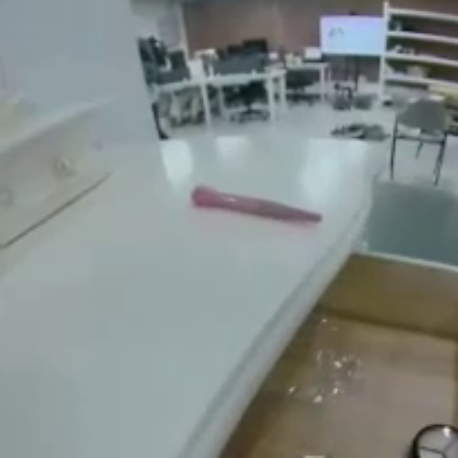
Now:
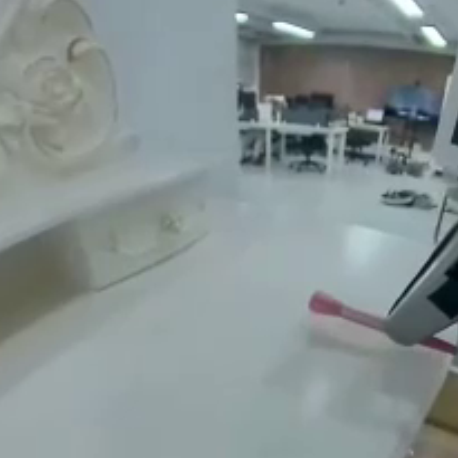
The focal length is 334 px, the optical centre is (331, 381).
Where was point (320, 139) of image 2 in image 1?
[259, 86]
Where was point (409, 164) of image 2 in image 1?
[356, 97]
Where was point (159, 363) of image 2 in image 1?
[49, 289]
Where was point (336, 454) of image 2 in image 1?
[211, 329]
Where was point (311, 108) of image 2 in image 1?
[244, 56]
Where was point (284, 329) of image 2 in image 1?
[174, 231]
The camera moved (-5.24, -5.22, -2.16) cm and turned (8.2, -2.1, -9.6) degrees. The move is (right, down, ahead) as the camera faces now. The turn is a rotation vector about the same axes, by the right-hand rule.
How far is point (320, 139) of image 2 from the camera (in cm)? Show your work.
Same point in image 1: (259, 86)
Lens distortion: too large to triangulate
Depth by eye ≈ 451.5 cm
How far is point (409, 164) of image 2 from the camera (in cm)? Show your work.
Same point in image 1: (356, 97)
Lens distortion: too large to triangulate
Depth by eye ≈ 449.2 cm
